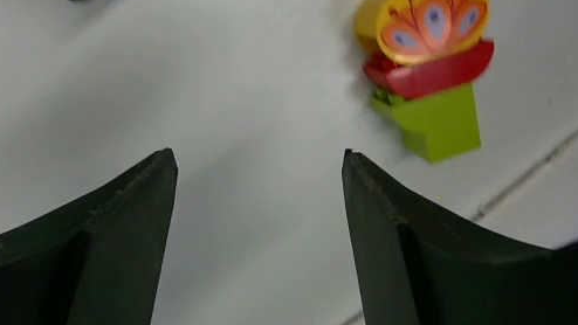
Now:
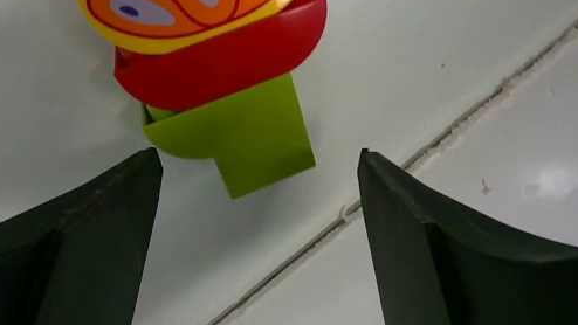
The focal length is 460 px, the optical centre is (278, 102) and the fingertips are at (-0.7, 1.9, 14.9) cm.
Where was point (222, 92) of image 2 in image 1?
[435, 91]
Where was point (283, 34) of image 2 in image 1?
[469, 61]
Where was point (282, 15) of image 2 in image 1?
[470, 50]
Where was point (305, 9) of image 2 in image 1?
[482, 48]
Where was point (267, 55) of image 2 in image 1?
[460, 72]
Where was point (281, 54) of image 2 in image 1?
[467, 72]
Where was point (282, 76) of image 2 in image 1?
[466, 85]
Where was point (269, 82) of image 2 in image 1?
[458, 88]
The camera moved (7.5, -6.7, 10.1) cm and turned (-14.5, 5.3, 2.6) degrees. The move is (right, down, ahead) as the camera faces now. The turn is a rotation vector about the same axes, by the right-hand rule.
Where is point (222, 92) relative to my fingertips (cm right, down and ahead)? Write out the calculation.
Same point in image 1: (435, 91)
Lens distortion: small
With the camera's turn undone = (435, 91) rotated by (14.5, -5.3, -2.6) degrees = (391, -33)
Shift in x = 391 - 222 = 169 px
Pixels from centre = 391 - 278 = 113 px
Depth = (focal length * move right - pixels from centre * move ahead) / shift = (460 * 7.5 - 113 * 10.1) / 169 = (3450 - 1141.3) / 169 = 2308.7 / 169 = 13.7 cm
Right of the camera = (x - centre x) * depth / focal length = (222 - 278) * 13.7 / 460 = -1.7 cm
Down from the camera = (y - centre y) * depth / focal length = (92 - 102) * 13.7 / 460 = -0.3 cm
Offset = (right, down, depth) - fingertips = (-1.7, -0.3, 13.7) - (-0.7, 1.9, 14.9) = (-1.0, -2.2, -1.2) cm
Between the fingers? no
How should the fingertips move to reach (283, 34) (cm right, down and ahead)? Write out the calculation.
Same point in image 1: (469, 61)
Lens distortion: small
With the camera's turn undone = (469, 61) rotated by (14.5, -5.3, -2.6) degrees = (425, -66)
Shift in x = 425 - 283 = 142 px
Pixels from centre = 425 - 278 = 147 px
Depth = (focal length * move right - pixels from centre * move ahead) / shift = (460 * 7.5 - 147 * 10.1) / 142 = (3450 - 1484.7) / 142 = 1965.3 / 142 = 13.8 cm
Right of the camera = (x - centre x) * depth / focal length = (283 - 278) * 13.8 / 460 = 0.1 cm
Down from the camera = (y - centre y) * depth / focal length = (34 - 102) * 13.8 / 460 = -2.0 cm
Offset = (right, down, depth) - fingertips = (0.1, -2.0, 13.8) - (-0.7, 1.9, 14.9) = (0.8, -3.9, -1.1) cm
Between the fingers? no
